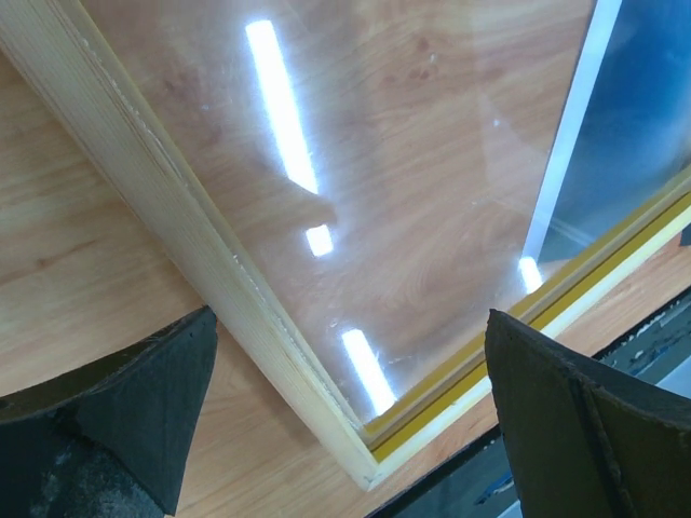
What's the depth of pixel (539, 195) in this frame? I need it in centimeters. ~25.7 centimeters
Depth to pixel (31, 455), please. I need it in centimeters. ~6.3 centimeters
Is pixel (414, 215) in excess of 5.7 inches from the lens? yes
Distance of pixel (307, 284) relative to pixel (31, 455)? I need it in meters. ~0.142 meters
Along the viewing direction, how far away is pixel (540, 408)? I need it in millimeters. ~104 millimeters
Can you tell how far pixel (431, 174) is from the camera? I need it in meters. ~0.211 meters
